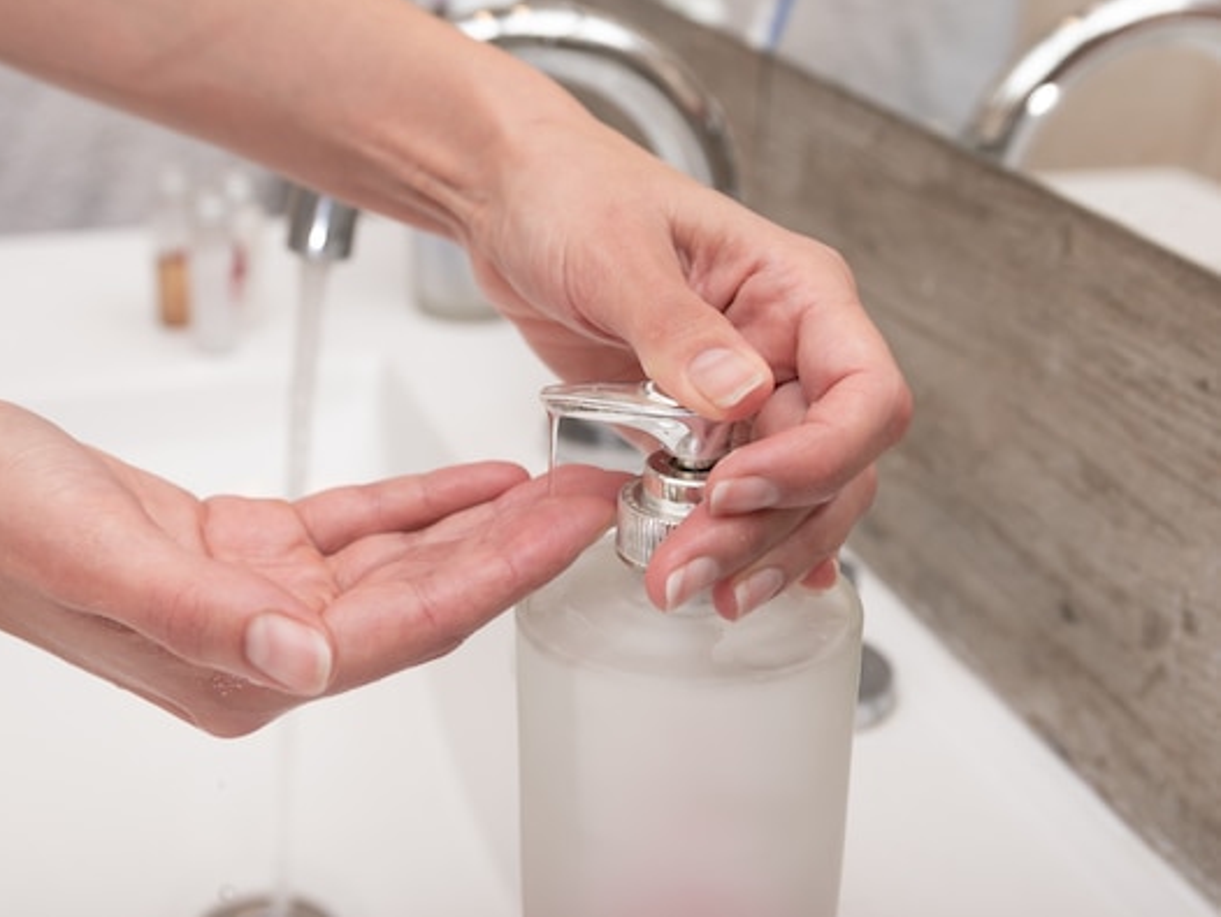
[request] Give me the range from the camera to the chrome faucet @ (x=581, y=70).
[reply] ~0.777 m
[request] What depth does the camera see the pump nozzle @ (x=662, y=467) at?
[reply] ~0.578 m
[request] What's the camera's distance to the small glass bottle @ (x=172, y=249)?
[reply] ~0.954 m
